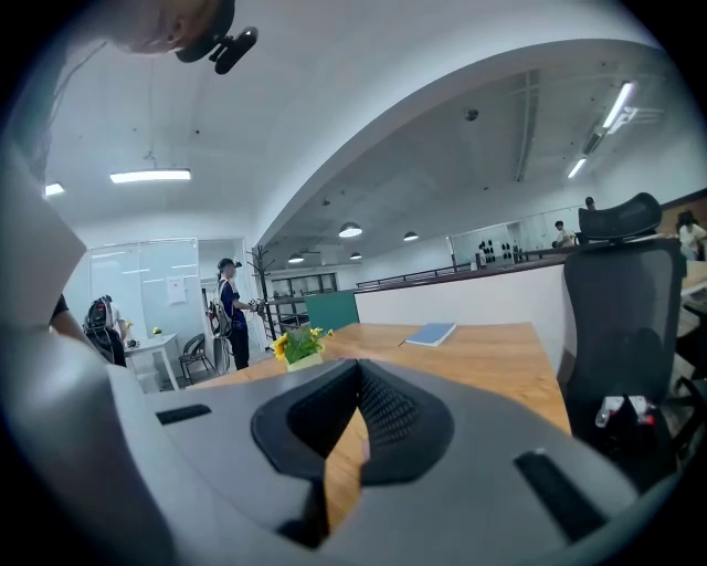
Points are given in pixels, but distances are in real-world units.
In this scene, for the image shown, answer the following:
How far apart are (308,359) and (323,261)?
4.648m

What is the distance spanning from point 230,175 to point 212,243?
1423mm

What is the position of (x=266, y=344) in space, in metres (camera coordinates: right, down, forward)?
(-1.860, 1.354, 2.996)

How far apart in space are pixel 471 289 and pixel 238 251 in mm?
3969

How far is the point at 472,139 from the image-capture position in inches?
90.45

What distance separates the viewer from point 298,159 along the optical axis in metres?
1.656

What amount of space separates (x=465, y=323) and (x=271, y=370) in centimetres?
86.1

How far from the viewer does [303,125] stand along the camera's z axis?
5.124 ft

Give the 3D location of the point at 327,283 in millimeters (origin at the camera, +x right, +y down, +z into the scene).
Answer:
(-939, 182, 4957)

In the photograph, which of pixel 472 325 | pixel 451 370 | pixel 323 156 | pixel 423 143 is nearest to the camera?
pixel 451 370

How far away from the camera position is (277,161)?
6.879 feet

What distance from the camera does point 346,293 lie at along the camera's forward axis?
1.184 metres

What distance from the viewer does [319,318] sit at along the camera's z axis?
1460mm

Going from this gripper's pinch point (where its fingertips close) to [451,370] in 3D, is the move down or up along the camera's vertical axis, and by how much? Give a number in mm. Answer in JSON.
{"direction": "down", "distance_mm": 208}

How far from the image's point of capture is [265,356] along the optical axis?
268.1 cm

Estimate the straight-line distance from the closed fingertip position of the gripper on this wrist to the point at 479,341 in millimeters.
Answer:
614

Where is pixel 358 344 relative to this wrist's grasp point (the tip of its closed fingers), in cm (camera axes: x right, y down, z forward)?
(0.6, 25.8, 63.8)

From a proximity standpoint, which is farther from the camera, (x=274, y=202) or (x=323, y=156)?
(x=274, y=202)

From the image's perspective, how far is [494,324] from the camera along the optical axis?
0.585 meters

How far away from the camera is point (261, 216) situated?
2.698 metres

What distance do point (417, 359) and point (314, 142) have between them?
203.1 cm

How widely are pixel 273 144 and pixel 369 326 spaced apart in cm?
314.1

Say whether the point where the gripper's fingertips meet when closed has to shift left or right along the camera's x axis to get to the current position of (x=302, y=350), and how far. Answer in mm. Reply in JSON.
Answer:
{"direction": "left", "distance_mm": 175}

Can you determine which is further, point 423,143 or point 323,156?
point 423,143

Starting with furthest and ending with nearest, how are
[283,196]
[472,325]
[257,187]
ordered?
[257,187]
[283,196]
[472,325]

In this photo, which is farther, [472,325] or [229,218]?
[229,218]

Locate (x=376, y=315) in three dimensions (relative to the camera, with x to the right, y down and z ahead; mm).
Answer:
(109, 238, 1023)
